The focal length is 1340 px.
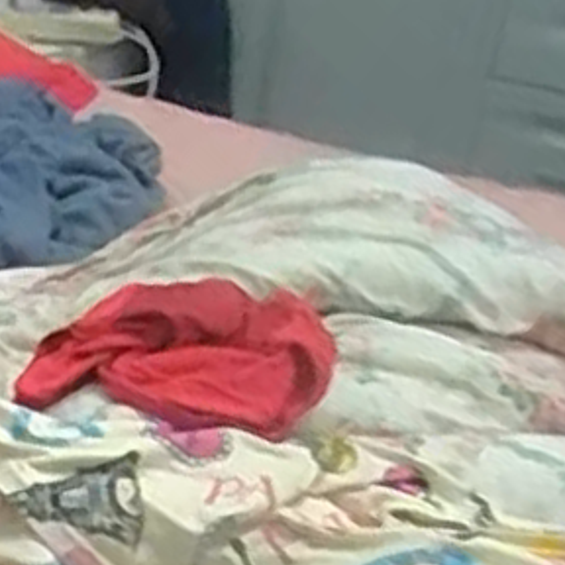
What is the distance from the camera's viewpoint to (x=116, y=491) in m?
0.626

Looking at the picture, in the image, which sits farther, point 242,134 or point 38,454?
point 242,134

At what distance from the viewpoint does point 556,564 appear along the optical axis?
2.044 feet

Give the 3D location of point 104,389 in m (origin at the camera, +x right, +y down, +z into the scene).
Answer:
(-0.091, 0.055, 0.683)

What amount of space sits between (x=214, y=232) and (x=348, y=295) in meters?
0.134

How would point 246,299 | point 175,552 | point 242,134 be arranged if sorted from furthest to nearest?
point 242,134, point 246,299, point 175,552

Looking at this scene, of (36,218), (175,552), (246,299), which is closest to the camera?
(175,552)

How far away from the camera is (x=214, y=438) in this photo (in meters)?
0.658

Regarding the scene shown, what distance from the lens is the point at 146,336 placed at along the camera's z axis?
2.308 ft

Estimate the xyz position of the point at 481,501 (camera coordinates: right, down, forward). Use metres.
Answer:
(0.099, 0.109, 0.672)

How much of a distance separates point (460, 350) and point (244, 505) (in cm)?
22.7

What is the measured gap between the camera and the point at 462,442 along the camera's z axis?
727 mm

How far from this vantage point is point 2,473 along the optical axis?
627 mm

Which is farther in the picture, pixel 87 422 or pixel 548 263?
pixel 548 263

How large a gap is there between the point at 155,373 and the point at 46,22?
1.001 meters

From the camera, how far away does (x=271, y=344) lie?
70.8 centimetres

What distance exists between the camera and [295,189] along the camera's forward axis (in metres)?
0.955

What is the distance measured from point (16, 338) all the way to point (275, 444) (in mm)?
236

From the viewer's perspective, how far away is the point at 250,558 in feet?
2.058

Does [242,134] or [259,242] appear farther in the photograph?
[242,134]

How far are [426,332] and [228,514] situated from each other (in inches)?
8.90

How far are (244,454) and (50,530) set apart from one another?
103mm

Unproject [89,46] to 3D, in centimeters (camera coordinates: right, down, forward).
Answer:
(-22.7, -27.7, 157.1)
